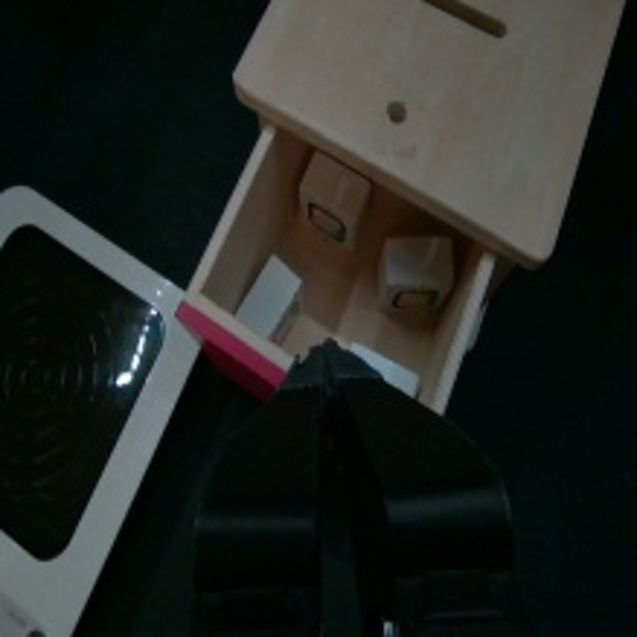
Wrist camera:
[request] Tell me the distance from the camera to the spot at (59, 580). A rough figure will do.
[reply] 8 in
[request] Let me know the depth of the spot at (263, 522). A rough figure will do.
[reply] 3 in
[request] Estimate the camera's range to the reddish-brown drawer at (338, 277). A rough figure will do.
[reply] 11 in
